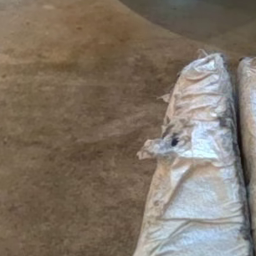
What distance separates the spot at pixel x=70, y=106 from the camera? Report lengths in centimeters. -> 103.6 cm
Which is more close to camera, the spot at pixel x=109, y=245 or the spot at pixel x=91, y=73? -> the spot at pixel x=109, y=245
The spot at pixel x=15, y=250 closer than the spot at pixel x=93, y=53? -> yes
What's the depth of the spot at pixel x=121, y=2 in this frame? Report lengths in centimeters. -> 126.7 cm
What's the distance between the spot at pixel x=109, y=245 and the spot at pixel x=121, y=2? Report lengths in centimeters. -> 64.8 cm
